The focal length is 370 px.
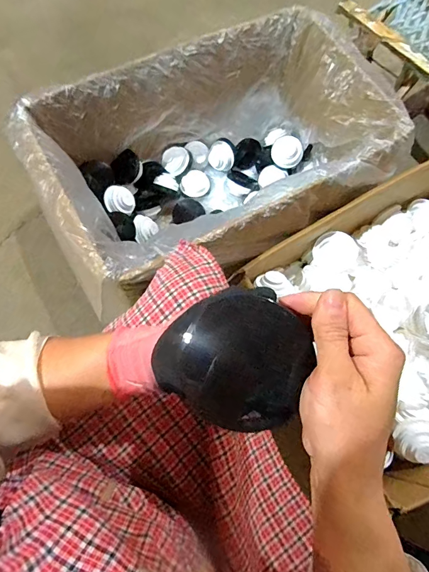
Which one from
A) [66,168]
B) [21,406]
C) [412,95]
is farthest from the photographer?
[412,95]

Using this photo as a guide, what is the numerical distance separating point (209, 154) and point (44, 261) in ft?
1.728

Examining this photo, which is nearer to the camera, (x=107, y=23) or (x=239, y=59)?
(x=239, y=59)

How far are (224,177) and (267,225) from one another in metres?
0.424

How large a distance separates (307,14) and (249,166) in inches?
14.73

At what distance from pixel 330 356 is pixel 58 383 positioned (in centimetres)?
23.3

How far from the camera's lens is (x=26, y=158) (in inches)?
27.07

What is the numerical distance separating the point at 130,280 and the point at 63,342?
0.265 meters

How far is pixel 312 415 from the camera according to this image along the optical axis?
8.36 inches

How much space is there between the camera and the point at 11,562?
20.5 centimetres

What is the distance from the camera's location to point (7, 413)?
12.35 inches

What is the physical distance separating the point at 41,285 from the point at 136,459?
25.78 inches

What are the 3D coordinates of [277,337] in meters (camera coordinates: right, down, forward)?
(0.054, 0.044, 0.315)

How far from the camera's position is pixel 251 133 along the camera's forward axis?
1.018m

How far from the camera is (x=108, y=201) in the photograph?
2.851 feet

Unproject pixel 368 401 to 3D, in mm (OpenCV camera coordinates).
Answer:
(86, 65, 205)

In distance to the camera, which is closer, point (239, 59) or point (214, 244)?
point (214, 244)

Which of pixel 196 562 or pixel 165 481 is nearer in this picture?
pixel 196 562

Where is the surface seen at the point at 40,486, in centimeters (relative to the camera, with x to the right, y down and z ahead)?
(-13.3, 15.3, 27.9)

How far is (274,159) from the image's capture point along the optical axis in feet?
3.272

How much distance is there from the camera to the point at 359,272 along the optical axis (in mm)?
780

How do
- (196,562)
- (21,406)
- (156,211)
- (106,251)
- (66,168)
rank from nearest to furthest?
1. (21,406)
2. (196,562)
3. (106,251)
4. (66,168)
5. (156,211)

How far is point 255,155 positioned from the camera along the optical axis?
3.478 ft
